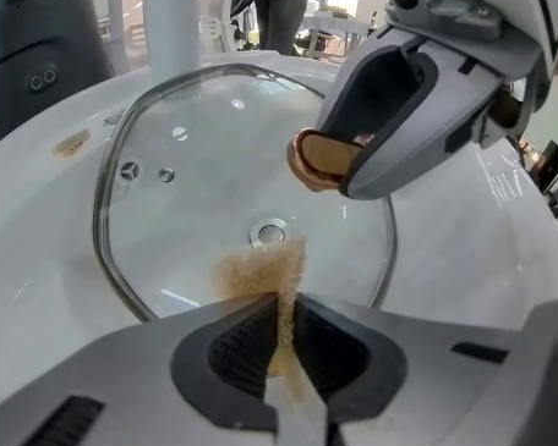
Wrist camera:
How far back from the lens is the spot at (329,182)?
The spot at (329,182) sits about 0.10 m away.
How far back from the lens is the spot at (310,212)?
The spot at (310,212) sits about 0.26 m away.
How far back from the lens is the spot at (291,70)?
The spot at (291,70) sits about 0.26 m away.
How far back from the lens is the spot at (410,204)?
The spot at (410,204) sits about 0.22 m away.
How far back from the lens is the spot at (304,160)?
The spot at (304,160) sits about 0.10 m away.
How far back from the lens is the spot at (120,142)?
The spot at (120,142) sits about 0.11 m away.
